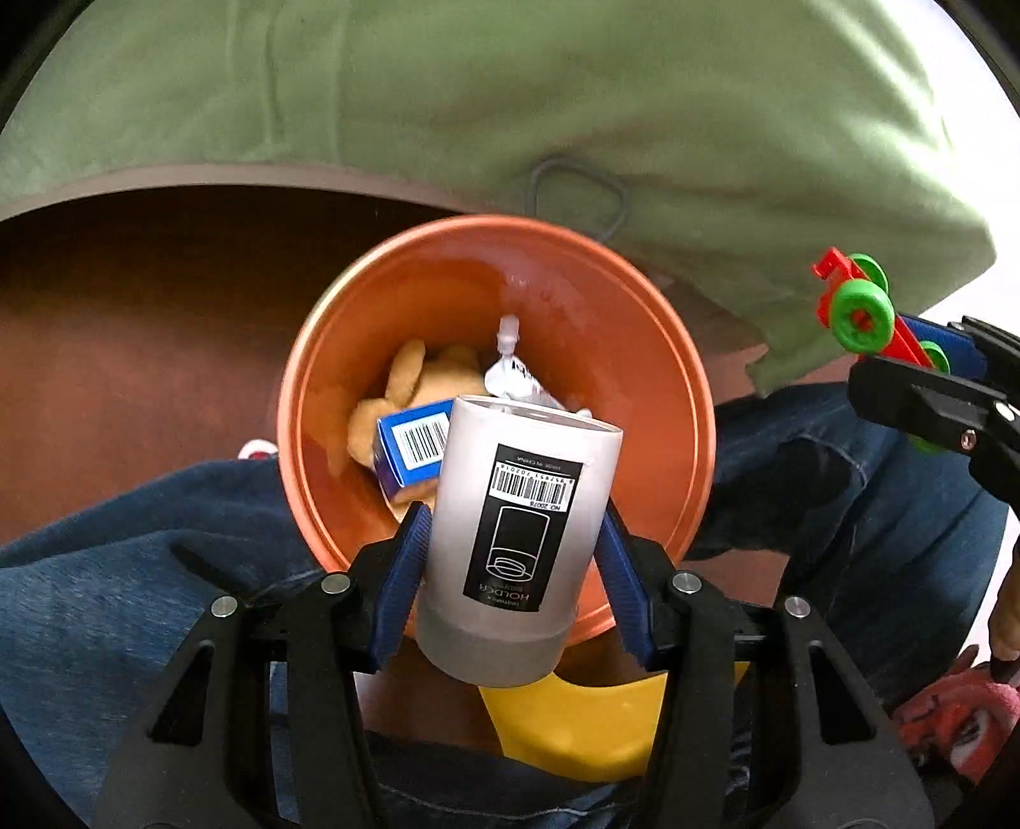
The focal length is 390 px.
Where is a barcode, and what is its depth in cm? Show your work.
Pixel: (412, 447)
Edge pixels: (418, 419), (431, 463)
Apparent size = sqrt((431 - 418)^2 + (463 - 419)^2) = 46 px
True size: about 3.0 cm
Distance from the camera = focal length * true size / apparent size = 390 * 3.0 / 46 = 25.4 cm
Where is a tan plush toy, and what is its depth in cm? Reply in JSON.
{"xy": [408, 383], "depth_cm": 29.2}
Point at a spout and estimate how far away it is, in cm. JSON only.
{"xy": [514, 370], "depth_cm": 30.9}
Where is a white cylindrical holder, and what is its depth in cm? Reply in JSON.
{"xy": [517, 536], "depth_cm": 8.5}
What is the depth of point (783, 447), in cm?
27.6
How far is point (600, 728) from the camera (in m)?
0.223
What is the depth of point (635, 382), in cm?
27.3
